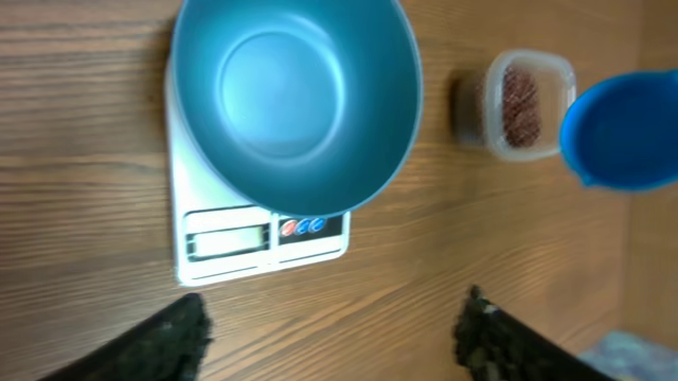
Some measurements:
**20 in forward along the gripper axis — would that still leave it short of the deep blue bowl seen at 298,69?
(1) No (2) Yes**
(1) No

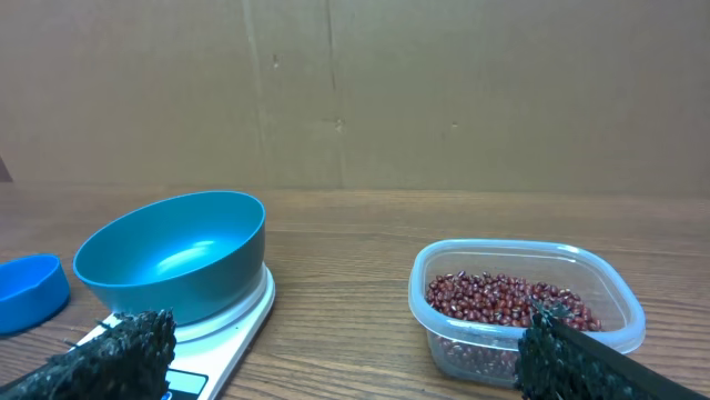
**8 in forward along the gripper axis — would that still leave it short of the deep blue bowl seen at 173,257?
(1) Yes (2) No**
(1) Yes

